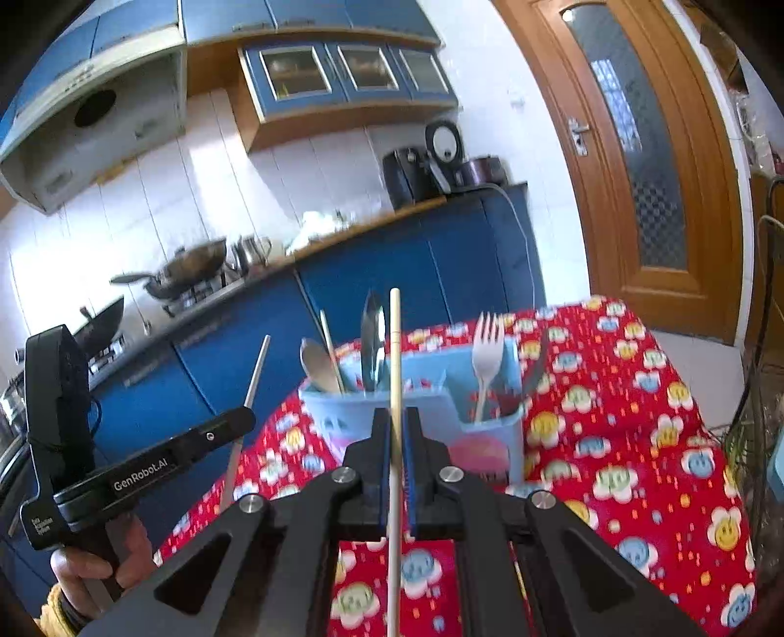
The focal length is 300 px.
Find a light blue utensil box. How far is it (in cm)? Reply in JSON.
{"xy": [341, 416], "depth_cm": 25.0}
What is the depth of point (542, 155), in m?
1.126
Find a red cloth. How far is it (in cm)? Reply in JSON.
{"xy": [616, 439], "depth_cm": 22.0}
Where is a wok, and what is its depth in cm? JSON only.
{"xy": [197, 264], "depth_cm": 72.5}
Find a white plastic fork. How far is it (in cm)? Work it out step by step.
Pixel: (488, 334)
Endpoints: (482, 415), (490, 317)
Size in the image = sqrt((490 - 482)**2 + (415 - 317)**2) = 98 px
Real size ~ 8.4 cm
Depth = focal length * real size / size in the image = 300 * 8.4 / 98 = 25.7 cm
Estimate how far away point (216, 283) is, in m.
0.863
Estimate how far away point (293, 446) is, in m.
0.381
